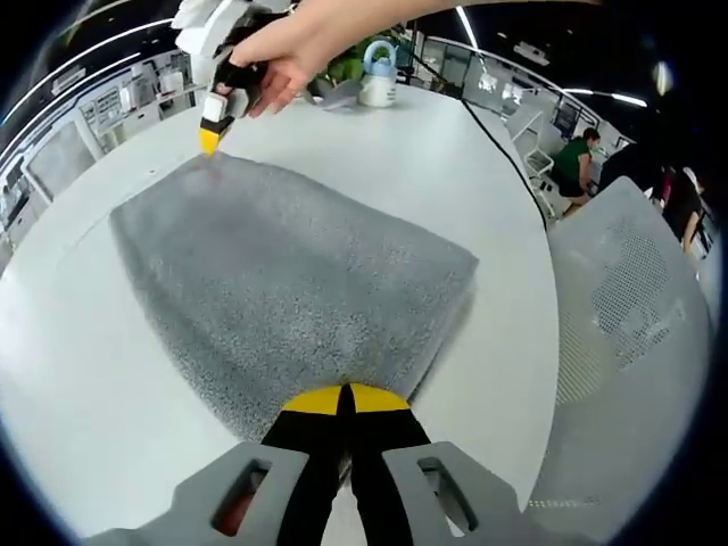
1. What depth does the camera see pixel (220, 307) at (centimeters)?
The camera is 13cm from pixel (220, 307).
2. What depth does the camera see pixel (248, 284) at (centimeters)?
The camera is 15cm from pixel (248, 284).
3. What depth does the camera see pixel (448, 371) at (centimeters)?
The camera is 13cm from pixel (448, 371).
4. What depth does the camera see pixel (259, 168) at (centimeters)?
The camera is 24cm from pixel (259, 168).
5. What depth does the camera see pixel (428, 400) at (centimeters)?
The camera is 12cm from pixel (428, 400).
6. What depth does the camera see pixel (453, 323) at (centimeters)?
The camera is 16cm from pixel (453, 323).
